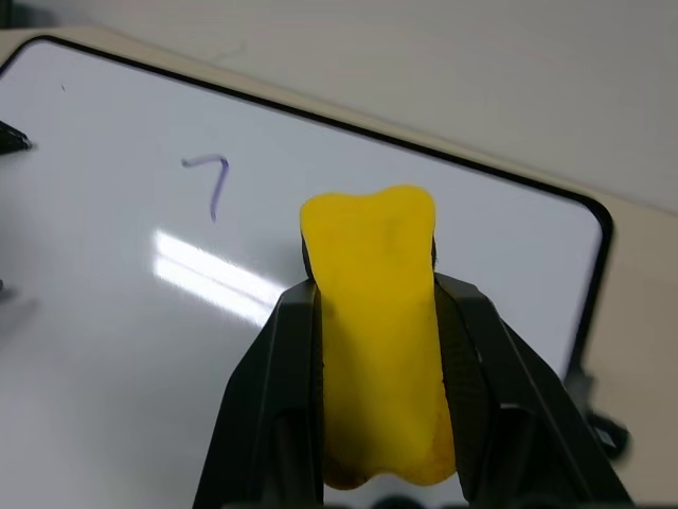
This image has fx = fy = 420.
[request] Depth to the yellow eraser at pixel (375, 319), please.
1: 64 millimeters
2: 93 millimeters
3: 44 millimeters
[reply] 2
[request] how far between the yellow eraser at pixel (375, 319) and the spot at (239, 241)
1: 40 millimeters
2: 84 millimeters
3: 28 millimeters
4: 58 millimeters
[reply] 2
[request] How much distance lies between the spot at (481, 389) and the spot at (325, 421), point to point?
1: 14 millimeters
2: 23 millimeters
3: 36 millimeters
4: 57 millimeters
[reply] 3
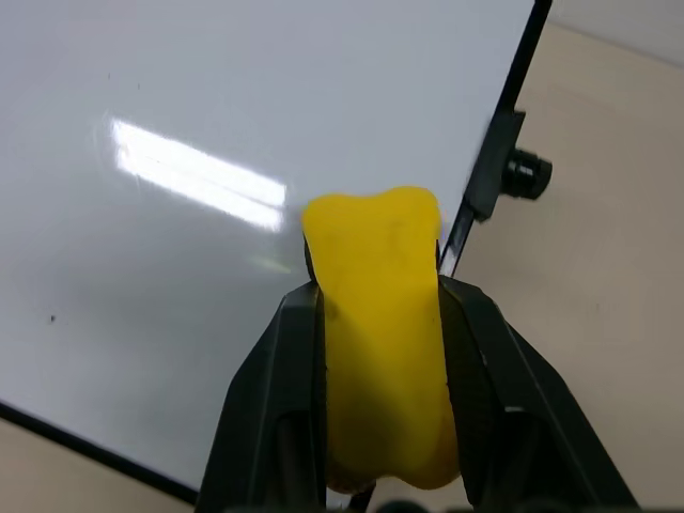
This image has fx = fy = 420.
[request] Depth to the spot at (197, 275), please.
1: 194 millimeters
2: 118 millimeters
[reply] 2
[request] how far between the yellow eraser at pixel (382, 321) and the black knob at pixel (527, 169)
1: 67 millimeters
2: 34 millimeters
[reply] 1
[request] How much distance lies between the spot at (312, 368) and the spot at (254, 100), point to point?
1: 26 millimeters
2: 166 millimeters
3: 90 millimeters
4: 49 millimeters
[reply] 3
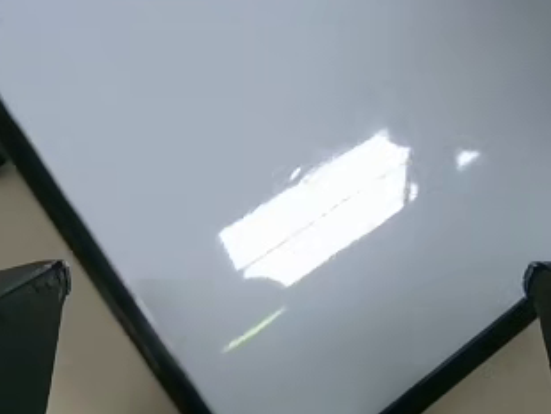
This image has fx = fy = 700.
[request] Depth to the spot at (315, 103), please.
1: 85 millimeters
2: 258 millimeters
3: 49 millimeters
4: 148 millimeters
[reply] 4
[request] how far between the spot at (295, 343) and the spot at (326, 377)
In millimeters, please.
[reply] 8 millimeters
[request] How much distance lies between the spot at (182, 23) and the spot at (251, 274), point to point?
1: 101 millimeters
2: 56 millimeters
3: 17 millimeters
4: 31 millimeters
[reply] 2
